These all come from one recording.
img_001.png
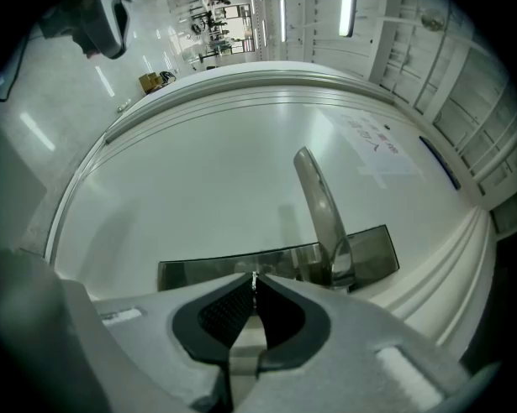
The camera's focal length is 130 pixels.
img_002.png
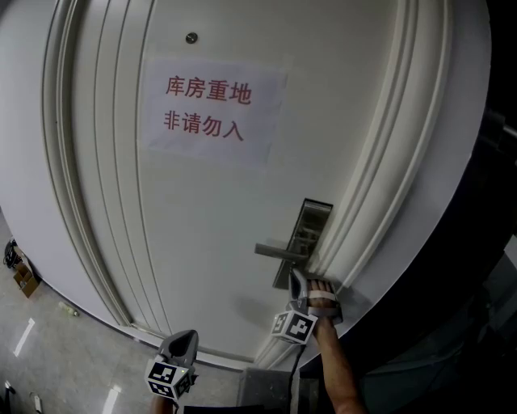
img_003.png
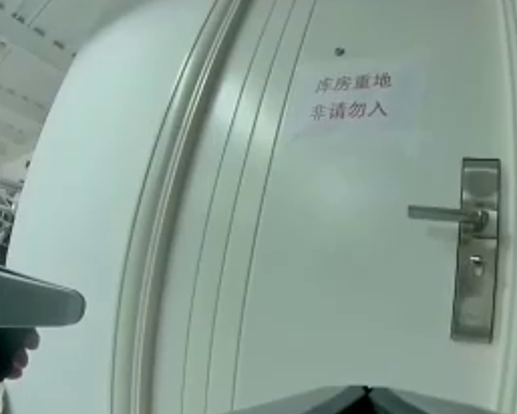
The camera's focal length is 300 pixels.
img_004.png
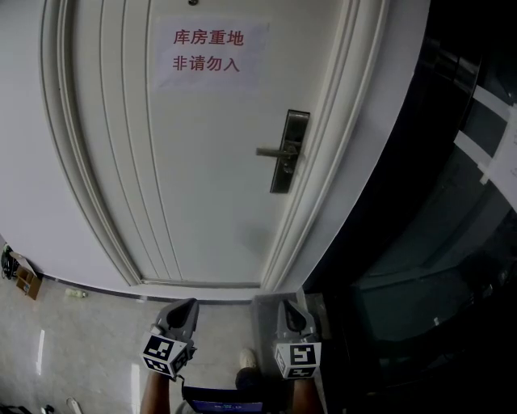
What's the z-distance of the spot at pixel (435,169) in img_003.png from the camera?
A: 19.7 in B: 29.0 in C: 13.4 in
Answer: A: 19.7 in
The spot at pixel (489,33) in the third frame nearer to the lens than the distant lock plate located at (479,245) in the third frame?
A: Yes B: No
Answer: B: No
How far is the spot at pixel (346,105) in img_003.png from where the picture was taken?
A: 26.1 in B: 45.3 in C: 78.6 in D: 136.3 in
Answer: A: 26.1 in
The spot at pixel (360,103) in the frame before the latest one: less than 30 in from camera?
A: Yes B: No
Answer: A: Yes
